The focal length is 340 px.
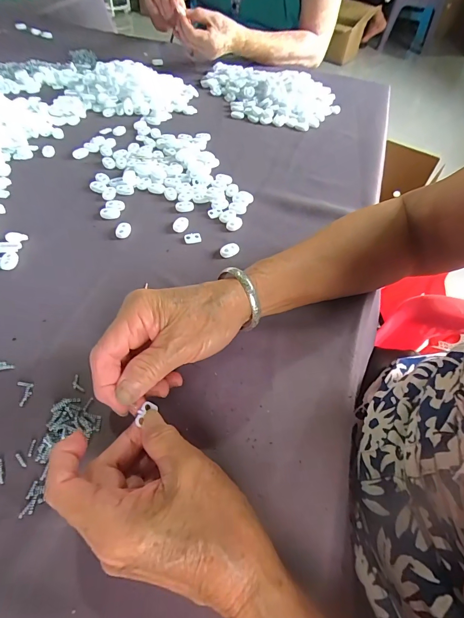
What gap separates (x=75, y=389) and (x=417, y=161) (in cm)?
115.1

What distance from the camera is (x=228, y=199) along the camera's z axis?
0.43 m

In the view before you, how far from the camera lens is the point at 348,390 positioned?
0.961 feet

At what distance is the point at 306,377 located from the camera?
11.70 inches

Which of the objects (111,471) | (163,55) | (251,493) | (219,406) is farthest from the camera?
(163,55)

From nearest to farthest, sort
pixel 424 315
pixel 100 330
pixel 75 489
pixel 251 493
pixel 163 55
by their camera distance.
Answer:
pixel 75 489, pixel 251 493, pixel 100 330, pixel 424 315, pixel 163 55

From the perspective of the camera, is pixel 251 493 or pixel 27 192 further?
pixel 27 192

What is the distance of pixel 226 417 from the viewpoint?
0.27 meters

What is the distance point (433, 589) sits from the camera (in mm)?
227

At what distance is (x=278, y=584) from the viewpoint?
0.17 m

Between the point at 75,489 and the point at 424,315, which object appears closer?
the point at 75,489

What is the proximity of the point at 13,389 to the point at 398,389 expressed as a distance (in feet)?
1.11

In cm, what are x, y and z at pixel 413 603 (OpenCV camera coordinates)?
(12.8, 20.8, 23.7)

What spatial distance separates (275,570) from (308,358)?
169 millimetres

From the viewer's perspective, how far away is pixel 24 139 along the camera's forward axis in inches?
18.86

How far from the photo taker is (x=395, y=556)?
24.8cm

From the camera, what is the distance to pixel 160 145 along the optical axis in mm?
492

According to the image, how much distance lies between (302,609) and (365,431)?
0.18 m

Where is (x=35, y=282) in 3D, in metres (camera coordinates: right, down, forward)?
(-0.195, -0.026, 0.334)

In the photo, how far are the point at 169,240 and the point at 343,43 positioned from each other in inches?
98.43

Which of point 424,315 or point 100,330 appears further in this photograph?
point 424,315

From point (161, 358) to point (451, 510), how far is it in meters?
0.21

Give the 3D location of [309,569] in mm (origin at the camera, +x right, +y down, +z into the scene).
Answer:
(48, 162, 209)
